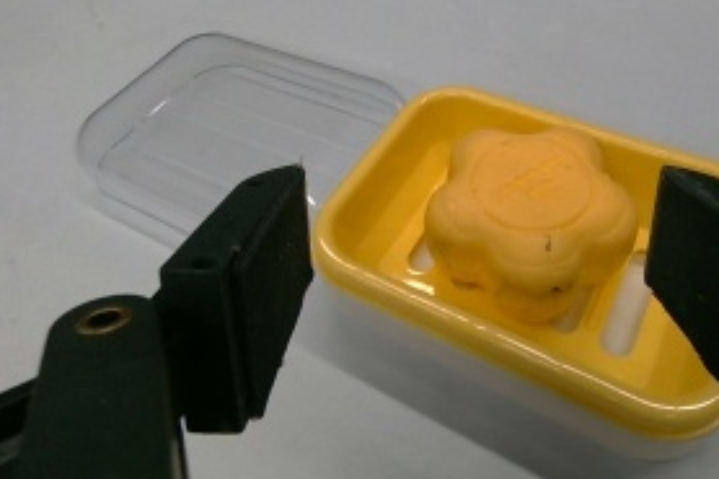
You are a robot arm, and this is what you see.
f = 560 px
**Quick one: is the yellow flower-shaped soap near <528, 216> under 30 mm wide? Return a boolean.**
false

